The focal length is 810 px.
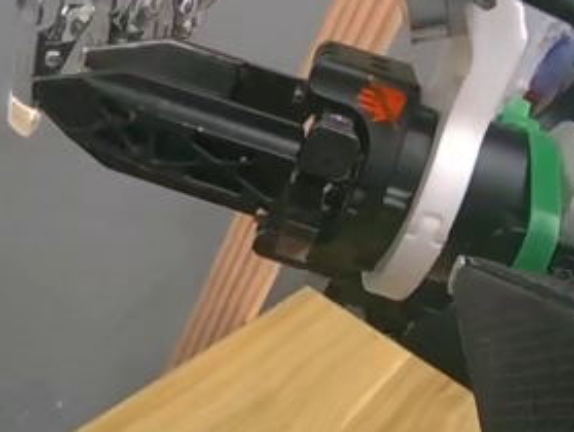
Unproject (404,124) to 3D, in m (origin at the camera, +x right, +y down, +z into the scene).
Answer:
(0.026, -0.022, 0.198)

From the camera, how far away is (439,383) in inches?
23.74

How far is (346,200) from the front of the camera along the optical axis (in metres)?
0.202

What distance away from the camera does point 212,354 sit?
18.74 inches

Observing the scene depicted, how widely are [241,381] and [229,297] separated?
0.074 m

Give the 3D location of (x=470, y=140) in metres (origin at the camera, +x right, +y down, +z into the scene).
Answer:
(0.042, -0.018, 0.201)

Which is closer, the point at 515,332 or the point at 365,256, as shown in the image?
the point at 515,332

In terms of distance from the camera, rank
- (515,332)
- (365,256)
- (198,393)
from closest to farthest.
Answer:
(515,332) → (365,256) → (198,393)

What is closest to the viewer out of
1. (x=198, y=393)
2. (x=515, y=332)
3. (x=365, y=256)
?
(x=515, y=332)

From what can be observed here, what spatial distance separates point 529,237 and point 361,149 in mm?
48

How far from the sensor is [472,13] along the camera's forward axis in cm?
19.2

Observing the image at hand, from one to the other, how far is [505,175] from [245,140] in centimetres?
6.4

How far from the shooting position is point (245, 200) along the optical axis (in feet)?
0.653

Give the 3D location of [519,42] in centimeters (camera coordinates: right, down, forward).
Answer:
(5.2, -4.0, 19.6)

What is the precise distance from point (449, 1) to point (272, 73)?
4.3cm

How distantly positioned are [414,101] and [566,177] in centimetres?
4.7

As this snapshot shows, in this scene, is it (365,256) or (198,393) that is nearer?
(365,256)

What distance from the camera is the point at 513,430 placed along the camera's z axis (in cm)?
9.4

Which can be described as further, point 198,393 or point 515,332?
point 198,393

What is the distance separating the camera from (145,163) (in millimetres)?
199

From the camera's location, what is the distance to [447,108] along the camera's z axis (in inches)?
7.87

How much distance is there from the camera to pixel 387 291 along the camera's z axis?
0.693 feet

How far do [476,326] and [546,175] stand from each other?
0.385ft
